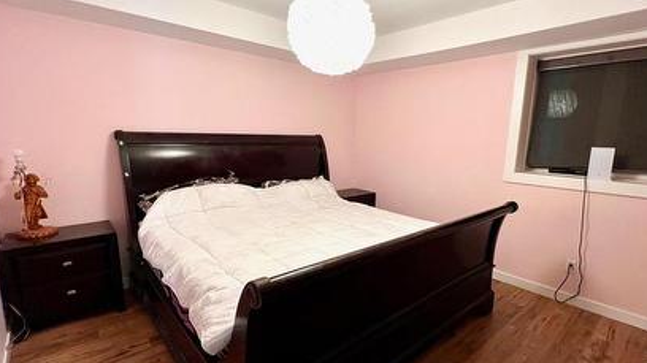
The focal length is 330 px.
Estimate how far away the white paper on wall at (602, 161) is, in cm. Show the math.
Edge pixels: (601, 146), (601, 180)
Actual size ≈ 25.3 cm
Size in pixels = 180 − 146 = 34 px
Distance = focal length × actual size ÷ size in pixels = 330 × 25.3 ÷ 34 = 245.6 cm
